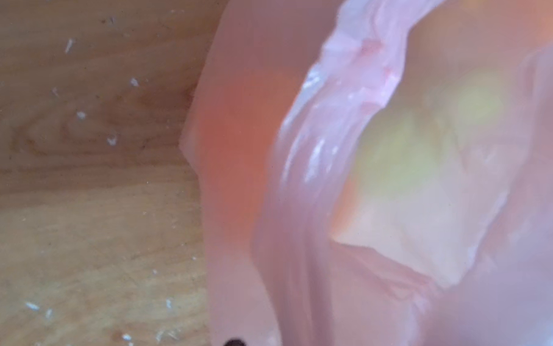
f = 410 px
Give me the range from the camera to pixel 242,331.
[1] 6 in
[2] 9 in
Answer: [2]
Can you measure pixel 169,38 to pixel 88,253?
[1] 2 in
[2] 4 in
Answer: [2]
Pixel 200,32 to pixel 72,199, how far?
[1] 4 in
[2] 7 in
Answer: [1]
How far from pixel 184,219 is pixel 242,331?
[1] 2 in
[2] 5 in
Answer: [1]
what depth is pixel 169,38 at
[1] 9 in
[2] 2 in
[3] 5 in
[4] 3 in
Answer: [1]
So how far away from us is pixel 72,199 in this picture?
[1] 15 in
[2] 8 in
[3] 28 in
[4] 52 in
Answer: [2]
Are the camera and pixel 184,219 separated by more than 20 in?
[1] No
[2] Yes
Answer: [1]
